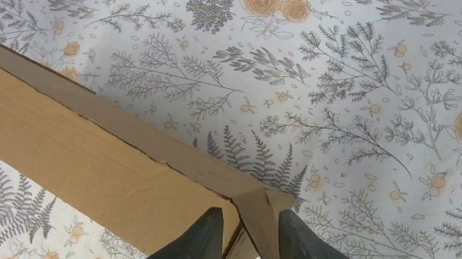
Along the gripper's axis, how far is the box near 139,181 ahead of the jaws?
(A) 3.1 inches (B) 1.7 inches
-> B
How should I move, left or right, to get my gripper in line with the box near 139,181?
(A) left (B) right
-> A
